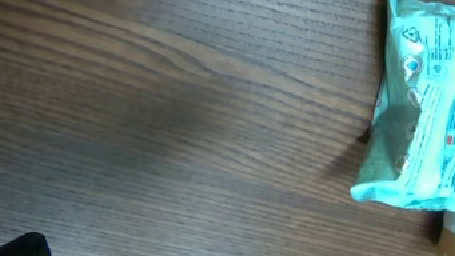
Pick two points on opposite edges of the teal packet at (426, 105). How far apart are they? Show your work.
Real size ~ 12.3 cm
Endpoints: (407, 208), (446, 5)
Apparent size = sqrt((446 - 407)**2 + (208 - 5)**2) = 207 px
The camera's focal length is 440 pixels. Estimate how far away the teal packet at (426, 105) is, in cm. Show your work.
Distance from the camera = focal length * real size / apparent size = 440 * 12.3 / 207 = 26.1 cm
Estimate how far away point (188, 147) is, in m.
0.25
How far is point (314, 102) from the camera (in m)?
0.26
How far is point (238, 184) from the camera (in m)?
0.26
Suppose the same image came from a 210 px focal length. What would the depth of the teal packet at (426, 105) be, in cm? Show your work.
Distance from the camera = focal length * real size / apparent size = 210 * 12.3 / 207 = 12.5 cm
